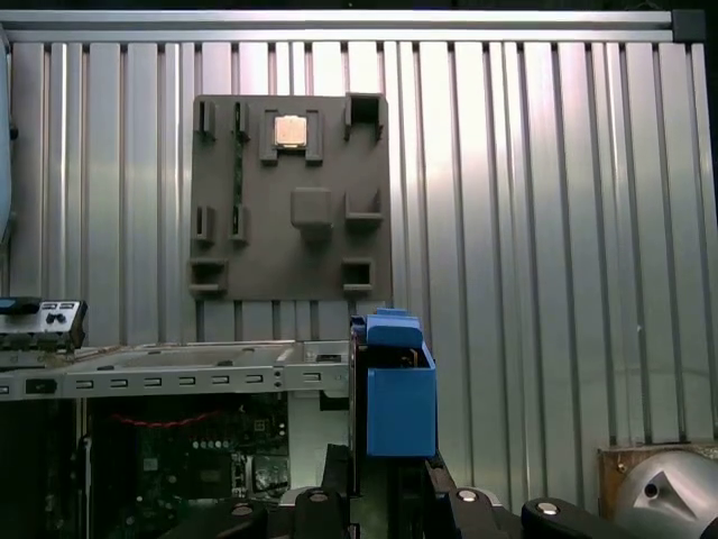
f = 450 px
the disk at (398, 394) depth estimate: 12.5 cm
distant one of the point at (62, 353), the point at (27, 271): The point at (27, 271)
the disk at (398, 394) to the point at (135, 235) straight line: 41.9 cm
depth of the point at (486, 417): 46.7 cm
